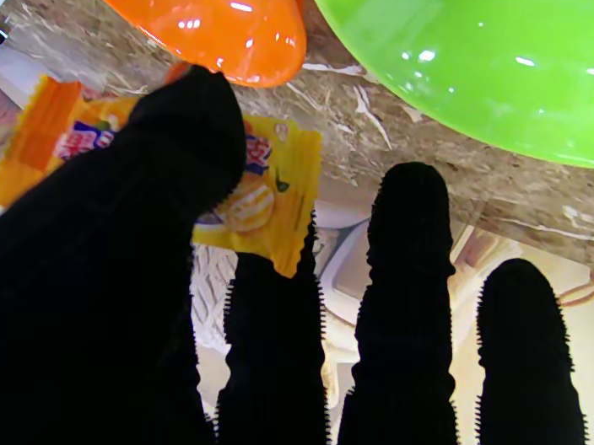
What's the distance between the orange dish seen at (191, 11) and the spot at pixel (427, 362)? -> 22 centimeters
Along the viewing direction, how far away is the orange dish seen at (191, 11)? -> 25 centimeters
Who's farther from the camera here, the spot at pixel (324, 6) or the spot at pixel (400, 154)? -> the spot at pixel (400, 154)
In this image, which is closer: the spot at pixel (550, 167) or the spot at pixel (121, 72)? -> the spot at pixel (550, 167)
